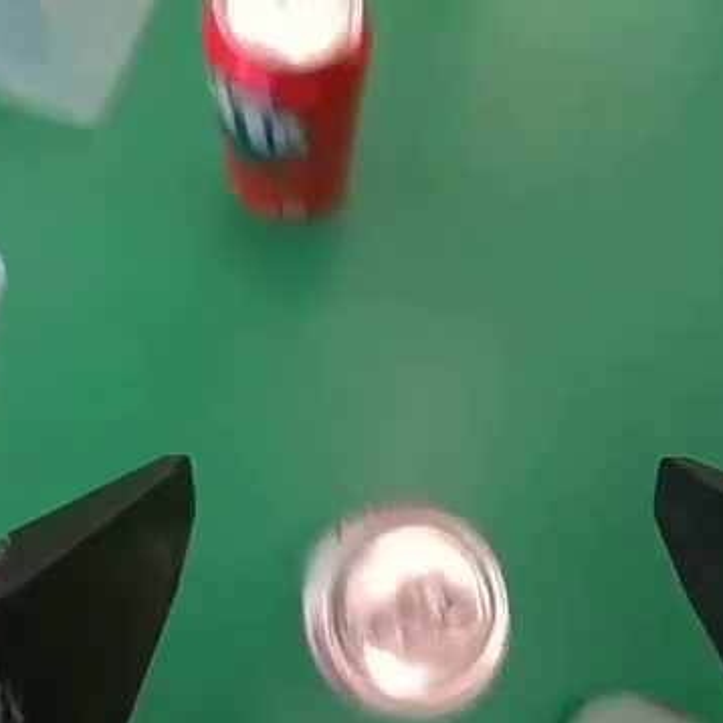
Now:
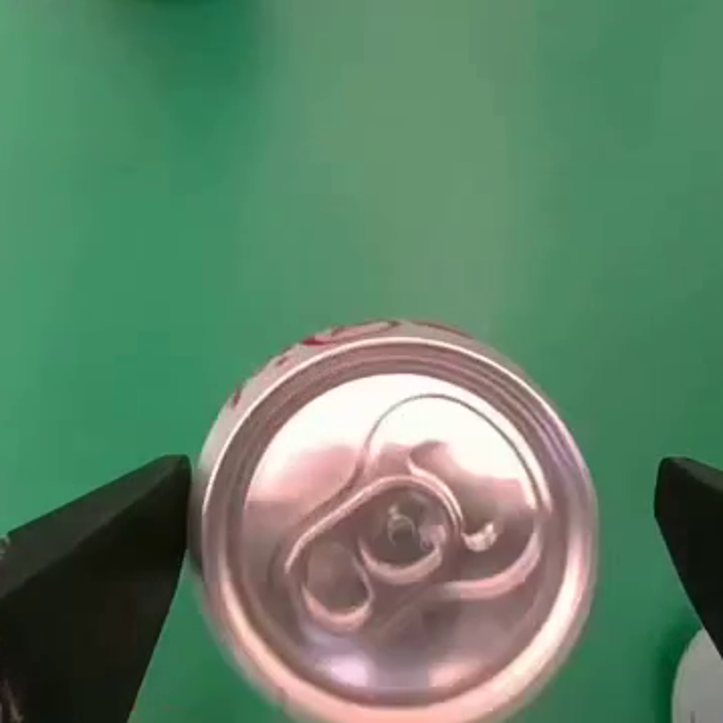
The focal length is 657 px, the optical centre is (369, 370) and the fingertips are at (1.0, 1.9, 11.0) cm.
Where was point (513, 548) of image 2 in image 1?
[468, 621]
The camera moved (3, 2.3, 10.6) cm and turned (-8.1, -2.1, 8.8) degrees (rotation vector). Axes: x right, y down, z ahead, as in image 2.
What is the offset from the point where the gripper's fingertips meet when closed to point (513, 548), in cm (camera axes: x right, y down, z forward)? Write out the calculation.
In image 1: (468, 621)
Lens distortion: too large to triangulate
Estimated depth: about 9.7 cm
Right of the camera = (x - centre x) * depth / focal length = (513 - 369) * 9.7 / 657 = 2.1 cm
Down from the camera = (y - centre y) * depth / focal length = (548 - 370) * 9.7 / 657 = 2.6 cm
From the fingertips = (right, down, depth) - fingertips = (2.1, 2.6, 9.7) - (1.0, 1.9, 11.0) = (1.1, 0.7, -1.3) cm
Between the fingers? yes
